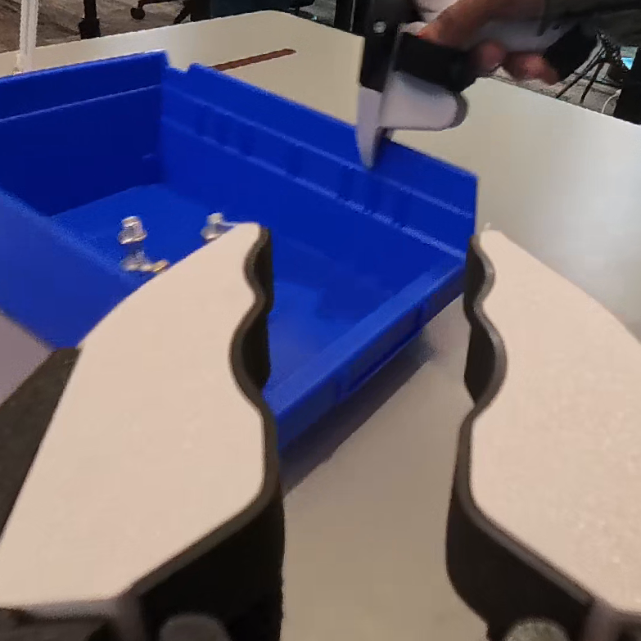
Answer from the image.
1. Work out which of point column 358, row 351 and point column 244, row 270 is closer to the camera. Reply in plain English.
Point column 244, row 270, it seems.
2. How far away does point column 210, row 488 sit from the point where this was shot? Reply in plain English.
I'd estimate 75 mm.
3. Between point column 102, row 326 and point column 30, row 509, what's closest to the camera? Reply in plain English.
Point column 30, row 509 sits closer.
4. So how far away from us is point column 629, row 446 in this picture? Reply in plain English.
78 mm.
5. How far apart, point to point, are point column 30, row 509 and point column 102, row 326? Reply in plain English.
About 32 mm, straight-line.
